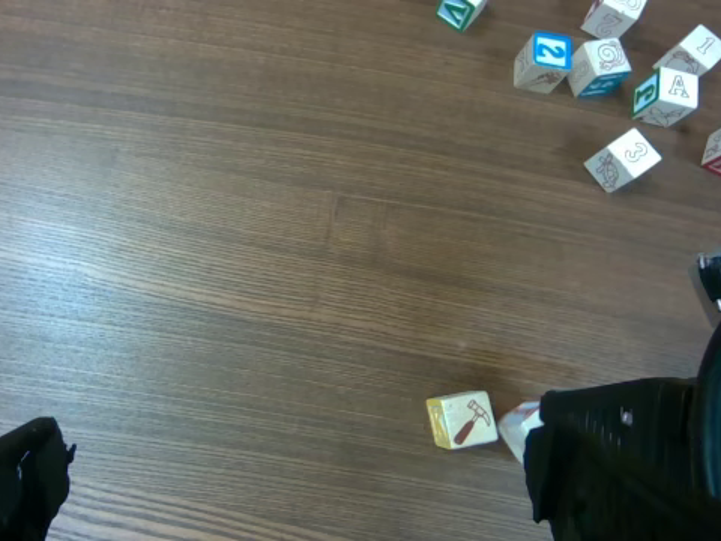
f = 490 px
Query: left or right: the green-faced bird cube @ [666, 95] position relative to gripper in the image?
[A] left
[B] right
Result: [B]
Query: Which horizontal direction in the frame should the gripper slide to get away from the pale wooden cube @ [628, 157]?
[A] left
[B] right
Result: [A]
